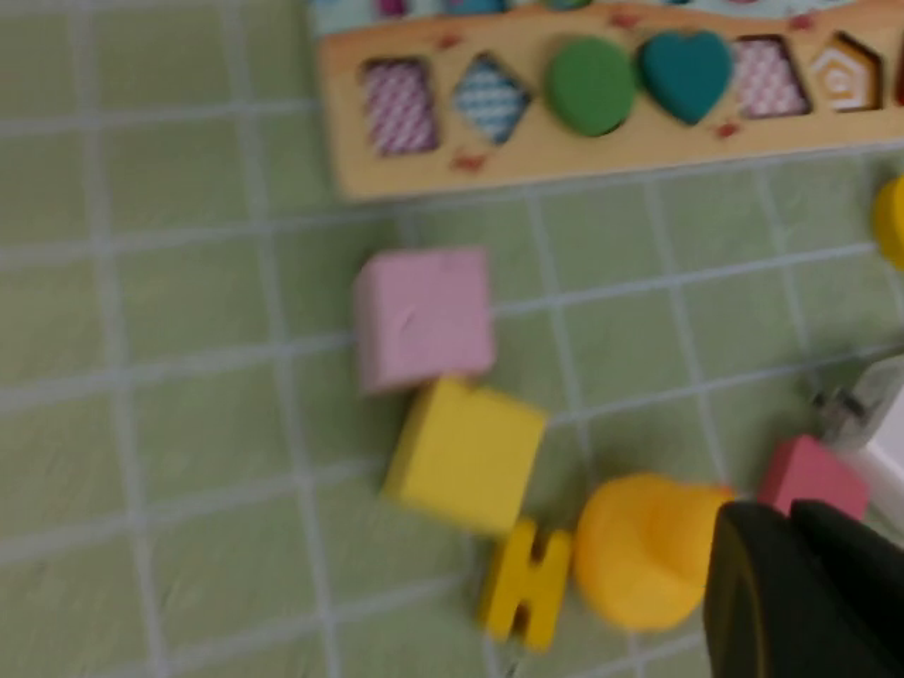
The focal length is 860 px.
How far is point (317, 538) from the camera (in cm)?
27.5
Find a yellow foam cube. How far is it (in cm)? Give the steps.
Location: (469, 441)
Opposite edges: (444, 517), (489, 389)
Apparent size = √((489 − 444)² + (517 − 389)²) = 136 px
True size ≈ 4.1 cm
Distance from the camera = focal length × true size ÷ apparent size = 860 × 4.1 ÷ 136 = 25.9 cm
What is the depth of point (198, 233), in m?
0.292
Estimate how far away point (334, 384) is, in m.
0.290
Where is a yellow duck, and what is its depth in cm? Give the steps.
Location: (644, 526)
Opposite edges: (620, 626), (665, 478)
Apparent size = √((665 − 620)² + (626 − 478)²) = 155 px
True size ≈ 4.9 cm
Distance from the camera = focal length × true size ÷ apparent size = 860 × 4.9 ÷ 155 = 27.2 cm
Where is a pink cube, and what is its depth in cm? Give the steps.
Location: (421, 300)
Opposite edges: (356, 324), (490, 312)
Apparent size = √((490 − 356)² + (324 − 312)²) = 135 px
True size ≈ 4.5 cm
Distance from the camera = focal length × true size ÷ apparent size = 860 × 4.5 ÷ 135 = 28.7 cm
